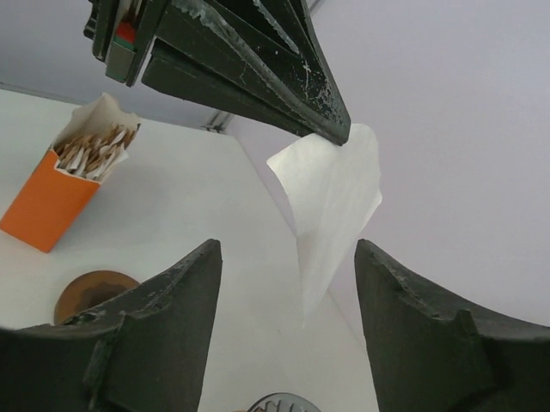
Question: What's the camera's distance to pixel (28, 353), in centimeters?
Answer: 4.4 cm

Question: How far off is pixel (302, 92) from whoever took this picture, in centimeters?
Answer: 13.9 cm

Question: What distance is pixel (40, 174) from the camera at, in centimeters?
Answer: 35.3 cm

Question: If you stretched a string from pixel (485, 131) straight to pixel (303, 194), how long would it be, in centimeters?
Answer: 50.5 cm

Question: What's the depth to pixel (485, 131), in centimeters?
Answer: 53.7 cm

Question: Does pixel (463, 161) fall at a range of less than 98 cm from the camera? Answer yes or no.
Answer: Yes

